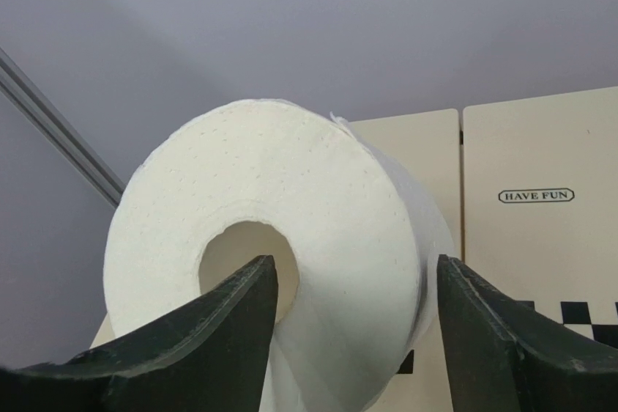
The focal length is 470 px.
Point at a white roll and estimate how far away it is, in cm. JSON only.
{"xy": [263, 181], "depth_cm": 13.8}
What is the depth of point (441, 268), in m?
0.132
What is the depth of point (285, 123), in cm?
13.7
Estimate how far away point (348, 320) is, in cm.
13.4
